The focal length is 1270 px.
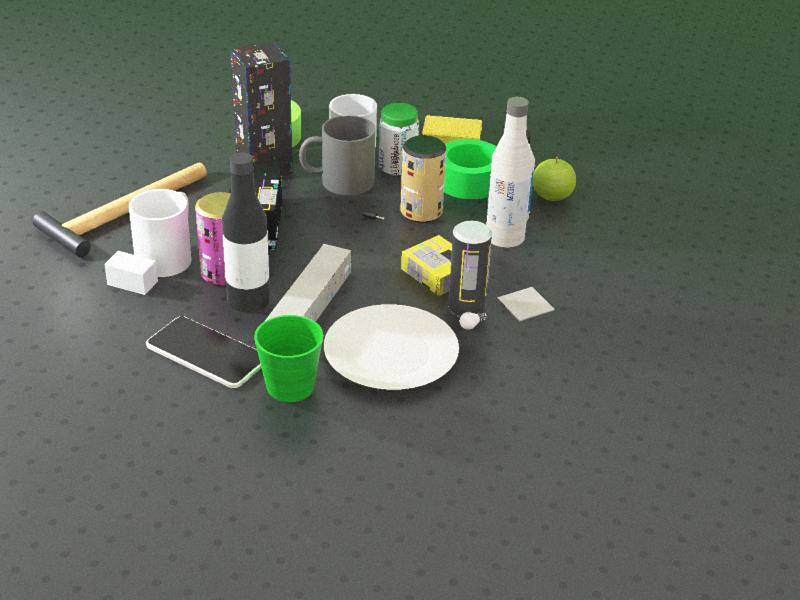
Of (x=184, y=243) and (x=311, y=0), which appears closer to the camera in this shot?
(x=184, y=243)

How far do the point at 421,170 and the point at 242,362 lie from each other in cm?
43.5

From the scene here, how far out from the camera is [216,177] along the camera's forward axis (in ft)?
6.734

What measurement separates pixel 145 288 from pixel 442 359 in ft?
1.444

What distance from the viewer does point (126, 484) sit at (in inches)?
58.91

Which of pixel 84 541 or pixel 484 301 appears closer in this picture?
pixel 84 541

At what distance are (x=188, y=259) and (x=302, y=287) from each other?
0.202 m

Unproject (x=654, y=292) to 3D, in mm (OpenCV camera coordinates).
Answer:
(369, -11, 1836)

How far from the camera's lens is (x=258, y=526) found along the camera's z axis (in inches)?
57.06

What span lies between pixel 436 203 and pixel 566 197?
0.719ft

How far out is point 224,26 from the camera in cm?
250.7

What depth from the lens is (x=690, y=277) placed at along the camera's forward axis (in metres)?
1.869

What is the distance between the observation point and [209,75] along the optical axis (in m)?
2.337

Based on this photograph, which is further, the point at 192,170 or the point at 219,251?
the point at 192,170

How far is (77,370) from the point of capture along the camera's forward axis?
1.659 metres

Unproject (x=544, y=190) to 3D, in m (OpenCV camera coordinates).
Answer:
(0.228, -0.173, 1.995)

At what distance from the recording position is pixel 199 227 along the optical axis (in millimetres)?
1768
